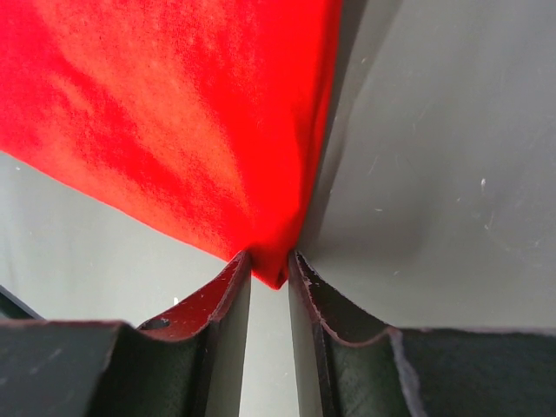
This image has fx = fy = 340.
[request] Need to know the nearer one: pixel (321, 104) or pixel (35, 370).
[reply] pixel (35, 370)
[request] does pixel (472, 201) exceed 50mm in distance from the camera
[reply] Yep.
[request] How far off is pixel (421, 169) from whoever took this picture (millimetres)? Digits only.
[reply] 114
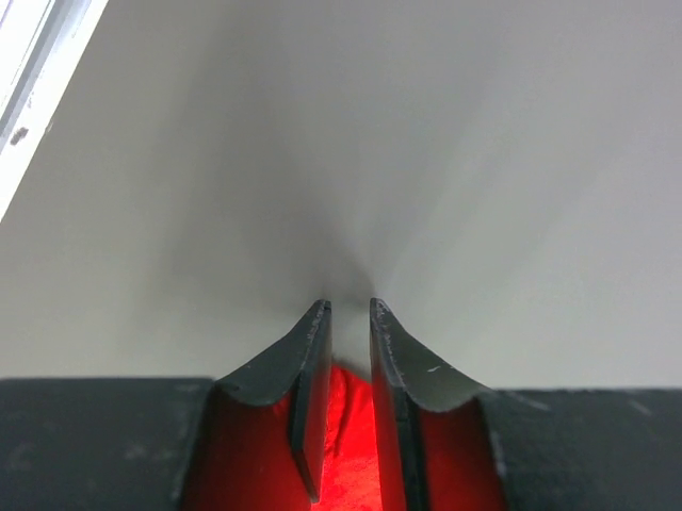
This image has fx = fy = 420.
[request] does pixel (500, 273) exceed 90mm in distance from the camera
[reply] Yep.
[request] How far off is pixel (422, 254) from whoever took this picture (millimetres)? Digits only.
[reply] 152
